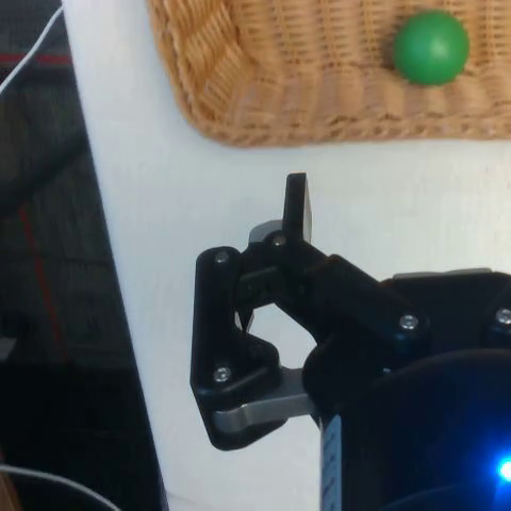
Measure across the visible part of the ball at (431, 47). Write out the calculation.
True size ≈ 4.4 cm
Edge pixels: (392, 47), (468, 47)
Size in pixels = 468 − 392 = 76 px
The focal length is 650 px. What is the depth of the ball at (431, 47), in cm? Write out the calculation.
Depth = focal length × true size ÷ size in pixels = 650 × 4.4 ÷ 76 = 37.6 cm
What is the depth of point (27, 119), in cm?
132.0
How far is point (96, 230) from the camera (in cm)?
145.2
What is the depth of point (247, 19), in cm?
40.2
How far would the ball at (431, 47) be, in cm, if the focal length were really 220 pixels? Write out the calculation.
Depth = focal length × true size ÷ size in pixels = 220 × 4.4 ÷ 76 = 12.7 cm
